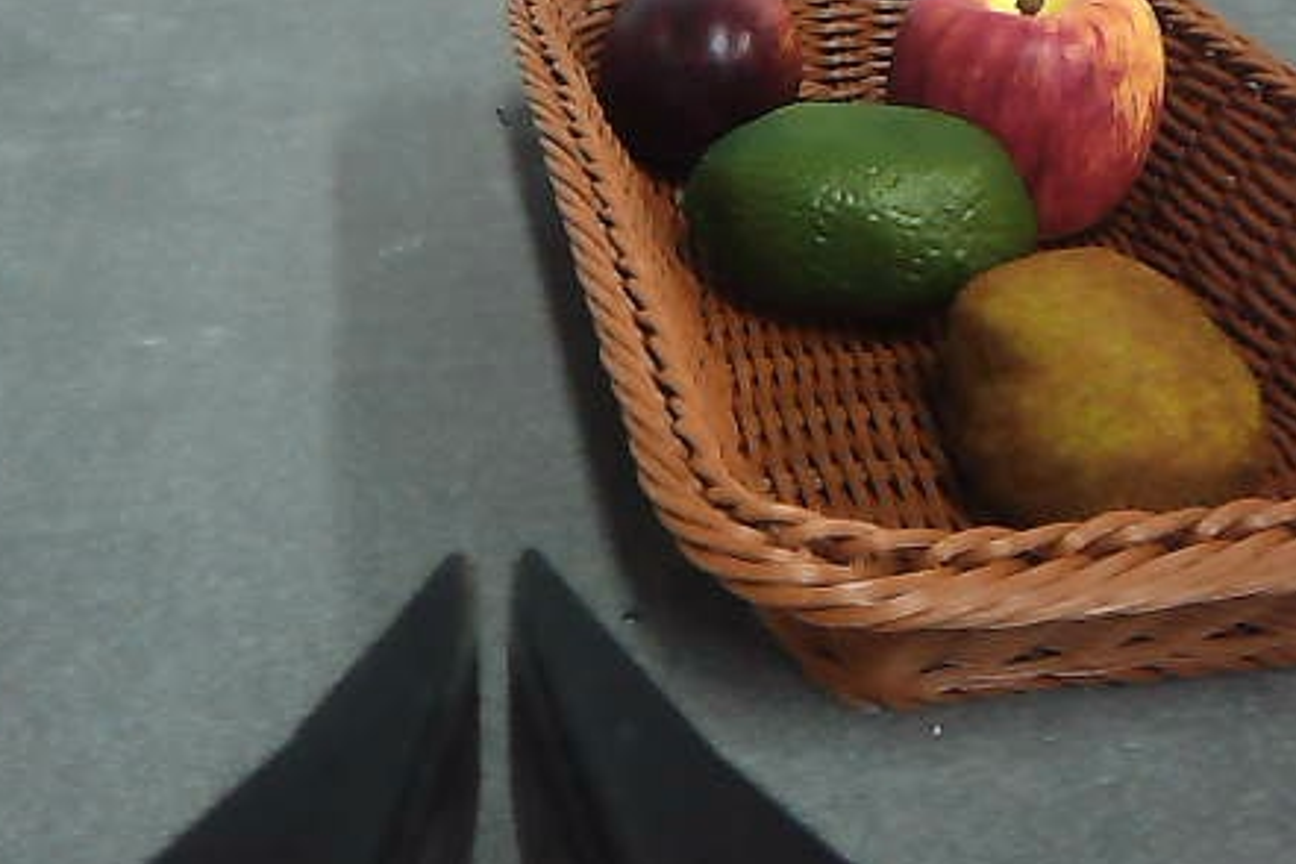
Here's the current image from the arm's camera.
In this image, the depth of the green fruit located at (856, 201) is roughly 0.312m.
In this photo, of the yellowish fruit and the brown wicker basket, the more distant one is the yellowish fruit.
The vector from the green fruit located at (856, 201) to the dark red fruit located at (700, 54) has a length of 0.086m.
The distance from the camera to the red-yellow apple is 0.336m.
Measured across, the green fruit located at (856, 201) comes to 0.055m.
